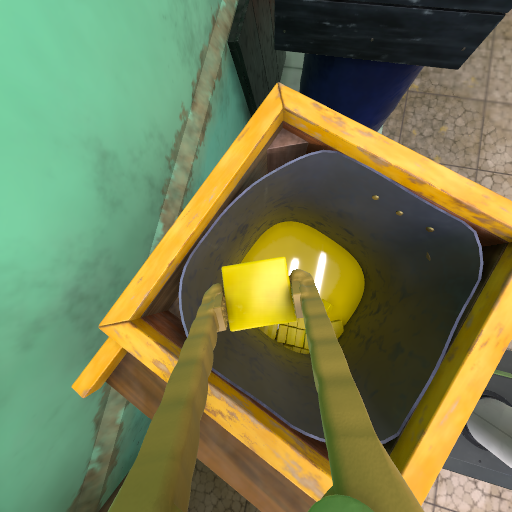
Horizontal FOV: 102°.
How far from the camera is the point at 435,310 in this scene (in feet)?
1.111

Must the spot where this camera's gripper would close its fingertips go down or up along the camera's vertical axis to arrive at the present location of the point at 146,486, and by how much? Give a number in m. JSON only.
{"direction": "down", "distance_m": 0.025}

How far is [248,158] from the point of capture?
319 mm

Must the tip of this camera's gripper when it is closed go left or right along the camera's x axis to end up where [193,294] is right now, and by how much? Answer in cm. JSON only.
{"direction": "left", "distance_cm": 11.5}

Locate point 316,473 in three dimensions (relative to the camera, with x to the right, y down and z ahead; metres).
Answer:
(0.076, 0.272, 0.257)

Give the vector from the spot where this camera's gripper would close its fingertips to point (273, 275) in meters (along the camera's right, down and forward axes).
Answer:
(0.011, -0.015, -0.015)

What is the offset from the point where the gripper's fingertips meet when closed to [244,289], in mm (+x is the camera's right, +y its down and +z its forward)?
(-11, -4, -17)

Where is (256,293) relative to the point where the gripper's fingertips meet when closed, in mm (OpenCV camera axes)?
(-2, -1, -17)

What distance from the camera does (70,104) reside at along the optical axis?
299mm

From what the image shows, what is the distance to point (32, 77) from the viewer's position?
25.3 centimetres

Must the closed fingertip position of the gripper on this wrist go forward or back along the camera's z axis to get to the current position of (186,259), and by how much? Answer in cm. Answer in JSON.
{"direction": "forward", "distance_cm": 17.3}

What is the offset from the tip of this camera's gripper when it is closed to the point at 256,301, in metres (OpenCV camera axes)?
(-0.002, 0.004, -0.018)

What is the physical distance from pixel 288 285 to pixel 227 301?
47mm

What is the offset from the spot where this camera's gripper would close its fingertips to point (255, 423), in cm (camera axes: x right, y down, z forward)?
(-0.3, 19.1, 9.8)

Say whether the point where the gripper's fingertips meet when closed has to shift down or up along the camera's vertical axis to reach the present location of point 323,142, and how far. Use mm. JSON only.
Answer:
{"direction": "up", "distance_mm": 216}

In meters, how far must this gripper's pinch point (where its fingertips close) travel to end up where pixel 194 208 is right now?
0.200

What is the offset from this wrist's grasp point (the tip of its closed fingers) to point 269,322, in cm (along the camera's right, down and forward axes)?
(0.7, 2.0, -1.9)

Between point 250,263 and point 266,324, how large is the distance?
4.7 cm

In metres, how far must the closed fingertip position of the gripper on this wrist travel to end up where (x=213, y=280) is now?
0.301

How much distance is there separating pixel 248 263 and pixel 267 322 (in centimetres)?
4.6
